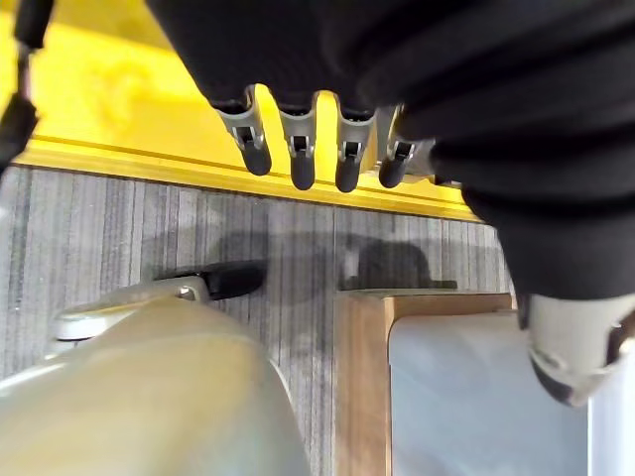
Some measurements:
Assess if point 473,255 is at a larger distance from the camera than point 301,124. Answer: yes
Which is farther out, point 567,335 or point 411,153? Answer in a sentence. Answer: Out of point 567,335 and point 411,153, the one further from the camera is point 411,153.
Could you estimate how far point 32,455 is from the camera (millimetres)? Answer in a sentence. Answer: Looking through the camera, point 32,455 is about 82mm away.
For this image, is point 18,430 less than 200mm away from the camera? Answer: yes
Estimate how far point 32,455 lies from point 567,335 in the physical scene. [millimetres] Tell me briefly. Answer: Straight-line distance, point 567,335 to point 32,455: 137mm.
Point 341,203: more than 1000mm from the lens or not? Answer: no
